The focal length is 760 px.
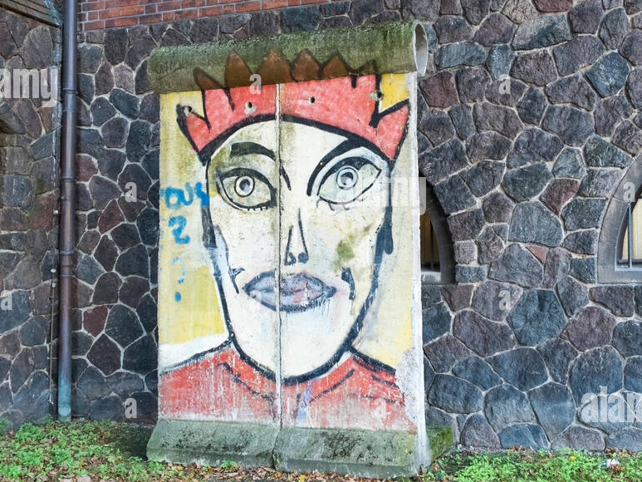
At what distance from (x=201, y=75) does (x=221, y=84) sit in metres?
0.18

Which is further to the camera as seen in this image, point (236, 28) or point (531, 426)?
point (236, 28)

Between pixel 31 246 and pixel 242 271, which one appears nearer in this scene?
pixel 242 271

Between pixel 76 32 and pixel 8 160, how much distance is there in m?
1.62

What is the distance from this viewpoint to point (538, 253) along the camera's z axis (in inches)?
259

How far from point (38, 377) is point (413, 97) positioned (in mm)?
4896

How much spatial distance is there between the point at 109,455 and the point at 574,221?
4425 mm

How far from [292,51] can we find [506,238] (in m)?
2.50

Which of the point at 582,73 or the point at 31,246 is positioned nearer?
the point at 582,73

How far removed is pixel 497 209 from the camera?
22.0ft

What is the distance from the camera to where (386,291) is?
5613mm

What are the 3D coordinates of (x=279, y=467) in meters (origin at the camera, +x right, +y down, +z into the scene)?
(-0.30, 1.69, 5.75)

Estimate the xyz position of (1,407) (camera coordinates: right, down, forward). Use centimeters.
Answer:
(-303, 159, 754)

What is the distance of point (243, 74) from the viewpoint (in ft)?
19.9

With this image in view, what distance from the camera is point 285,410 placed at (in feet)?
19.5

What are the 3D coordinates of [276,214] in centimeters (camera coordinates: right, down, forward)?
(-34, -21, 598)

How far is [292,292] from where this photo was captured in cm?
591

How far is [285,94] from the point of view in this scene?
6004mm

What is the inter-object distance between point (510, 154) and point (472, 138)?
1.23ft

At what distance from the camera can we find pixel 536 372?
6.53 m

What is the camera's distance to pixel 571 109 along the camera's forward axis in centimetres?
652
